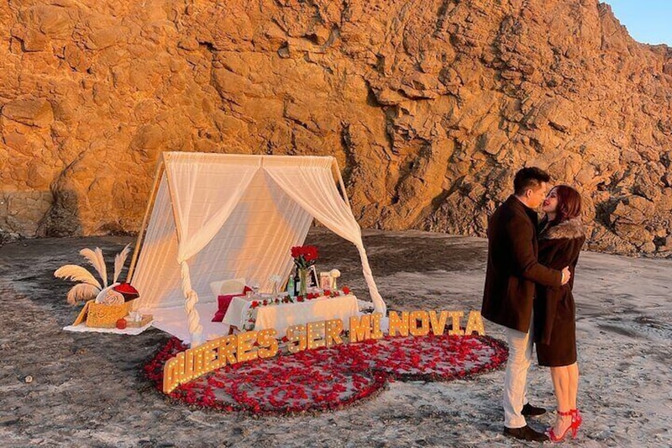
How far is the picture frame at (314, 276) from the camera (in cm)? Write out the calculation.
Opposite edges: (313, 264), (315, 287)
Actual size ~ 35.7 cm
Size in the image = sqrt((315 - 313)**2 + (287 - 264)**2) = 23 px
Focal length ~ 550 px
Distance from the camera = focal length * actual size / size in the image = 550 * 35.7 / 23 = 853.7 cm
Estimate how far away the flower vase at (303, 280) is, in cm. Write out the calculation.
Opposite edges: (303, 268), (303, 295)
Actual size ~ 38.5 cm
Size in the image = 295 - 268 = 27 px
Distance from the camera = focal length * actual size / size in the image = 550 * 38.5 / 27 = 784.3 cm
